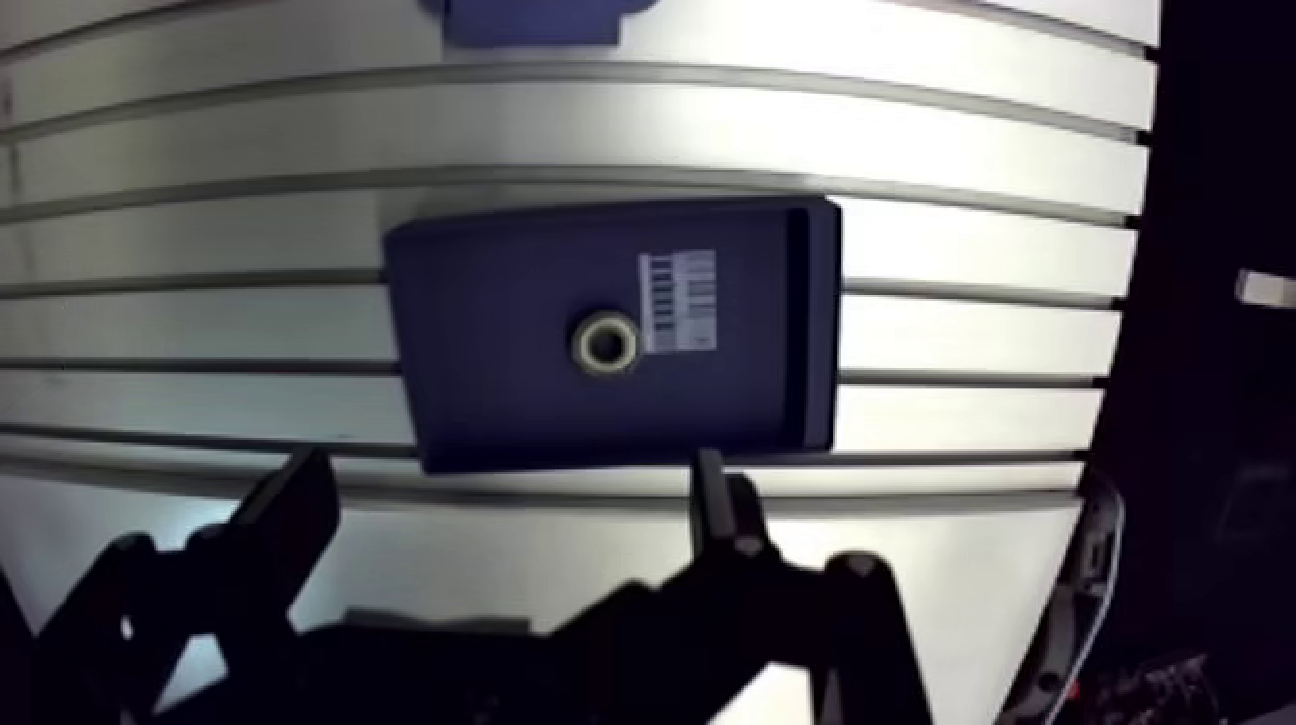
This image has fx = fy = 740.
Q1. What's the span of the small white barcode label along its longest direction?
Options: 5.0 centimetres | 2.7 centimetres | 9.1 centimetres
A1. 5.0 centimetres

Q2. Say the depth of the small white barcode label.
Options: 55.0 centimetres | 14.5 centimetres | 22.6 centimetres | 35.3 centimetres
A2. 35.3 centimetres

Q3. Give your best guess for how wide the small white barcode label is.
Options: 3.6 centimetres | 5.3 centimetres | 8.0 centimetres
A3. 3.6 centimetres

